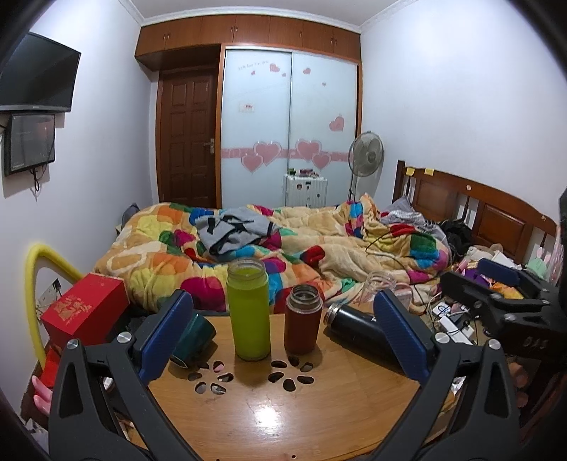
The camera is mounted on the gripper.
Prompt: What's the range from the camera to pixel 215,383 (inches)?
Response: About 10.9 in

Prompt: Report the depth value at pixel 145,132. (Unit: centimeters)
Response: About 214.3 cm

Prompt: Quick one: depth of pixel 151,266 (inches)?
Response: About 23.0 in

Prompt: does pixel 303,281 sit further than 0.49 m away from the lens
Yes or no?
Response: Yes

